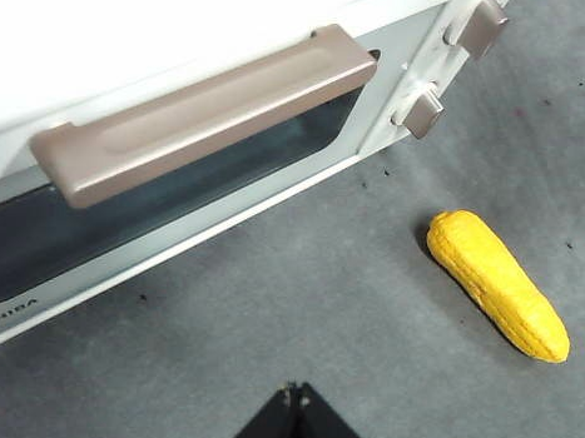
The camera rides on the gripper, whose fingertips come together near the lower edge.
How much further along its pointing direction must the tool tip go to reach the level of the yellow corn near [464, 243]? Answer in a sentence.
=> Along the gripper's pointing direction, the yellow corn near [464, 243] lies ahead of the fingertips by 29.3 centimetres.
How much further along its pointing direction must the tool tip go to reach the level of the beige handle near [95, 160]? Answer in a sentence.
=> Along the gripper's pointing direction, the beige handle near [95, 160] lies ahead of the fingertips by 8.5 centimetres.
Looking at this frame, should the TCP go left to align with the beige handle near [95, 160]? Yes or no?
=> Yes
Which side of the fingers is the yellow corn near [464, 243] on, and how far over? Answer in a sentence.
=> The lateral move that lines the hand up with the yellow corn near [464, 243] is 12.1 centimetres to the right.
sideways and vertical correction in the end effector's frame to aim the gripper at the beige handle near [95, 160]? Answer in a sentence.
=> Aligning the claw with the beige handle near [95, 160] in the tool frame takes 6.7 centimetres to the left and 4.4 centimetres up.
